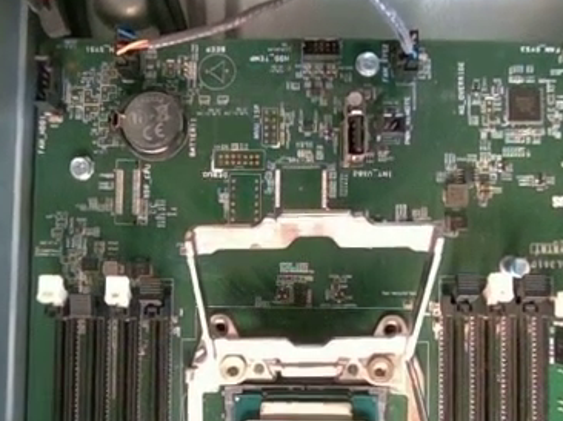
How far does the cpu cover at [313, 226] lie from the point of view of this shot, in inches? 6 inches
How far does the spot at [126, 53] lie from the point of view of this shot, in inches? 7 inches
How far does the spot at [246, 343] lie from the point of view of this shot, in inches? 7 inches
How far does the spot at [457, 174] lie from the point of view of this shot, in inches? 8 inches
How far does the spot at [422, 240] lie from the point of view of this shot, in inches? 6 inches
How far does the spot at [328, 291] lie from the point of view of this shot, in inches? 8 inches
